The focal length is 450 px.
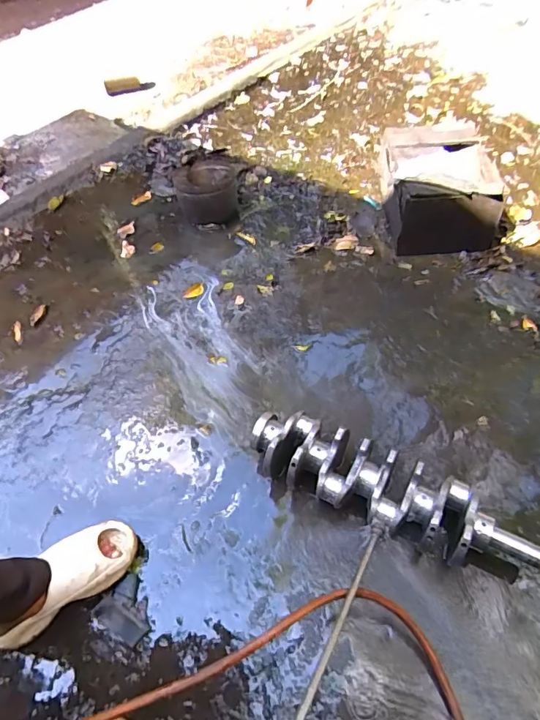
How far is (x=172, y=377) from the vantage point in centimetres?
115.3

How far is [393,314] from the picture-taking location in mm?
1221

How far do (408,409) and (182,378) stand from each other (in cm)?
56.4

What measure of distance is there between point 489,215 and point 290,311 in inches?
23.52

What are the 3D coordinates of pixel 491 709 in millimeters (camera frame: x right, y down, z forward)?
(342, 539, 688)

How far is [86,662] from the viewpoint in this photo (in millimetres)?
782

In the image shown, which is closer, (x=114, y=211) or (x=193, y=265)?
(x=193, y=265)

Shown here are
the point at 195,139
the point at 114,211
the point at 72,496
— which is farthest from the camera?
the point at 195,139

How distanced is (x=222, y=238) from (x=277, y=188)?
33.0 cm

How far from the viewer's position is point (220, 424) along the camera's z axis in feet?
3.48

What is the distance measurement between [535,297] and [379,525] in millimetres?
814

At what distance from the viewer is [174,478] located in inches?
39.27

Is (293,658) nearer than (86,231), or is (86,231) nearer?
(293,658)

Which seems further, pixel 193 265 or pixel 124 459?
pixel 193 265

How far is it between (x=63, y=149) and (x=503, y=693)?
2.46 m

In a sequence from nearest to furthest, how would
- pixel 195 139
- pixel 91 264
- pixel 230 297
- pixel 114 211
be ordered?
pixel 230 297 → pixel 91 264 → pixel 114 211 → pixel 195 139

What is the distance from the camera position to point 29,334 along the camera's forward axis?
131.3 cm

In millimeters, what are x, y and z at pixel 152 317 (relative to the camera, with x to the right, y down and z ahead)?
(-345, -124, 1309)

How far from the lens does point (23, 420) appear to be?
1.11m

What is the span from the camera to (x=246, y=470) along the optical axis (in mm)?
975

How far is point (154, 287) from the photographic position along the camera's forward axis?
54.95 inches

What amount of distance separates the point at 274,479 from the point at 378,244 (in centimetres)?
84.9

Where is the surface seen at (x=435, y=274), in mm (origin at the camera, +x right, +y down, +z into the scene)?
(479, -247, 1293)
